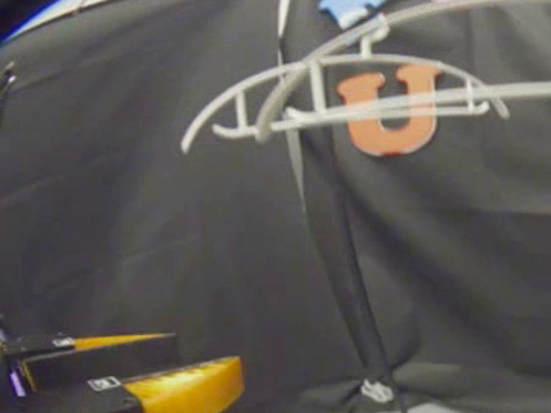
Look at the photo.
Query: If I'm looking through this camera, how far away is the point at (537,235)?
Result: 28.8 in
Query: How far apart, point to point, are the point at (537,235) and the point at (482,47)?
Result: 21.1 in
Query: Tell me the distance between the point at (519,135) and the point at (536,292).
Result: 18.4 in
Query: Between the point at (181,355) and the point at (536,292), what's closest to the camera?
Result: the point at (536,292)
Query: Would the point at (217,283) be more than 20 in from the camera in this shot? Answer yes or no.
Result: yes
Query: Checking: how far is the point at (482,47) from my camera right now?
Result: 27.7 in
Query: How far apart are the point at (217,283) and the point at (181,355) in real space, point to point?
Result: 11.2 in
Query: How far is the point at (216,332) from where the picture was taken?
Result: 41.7 in
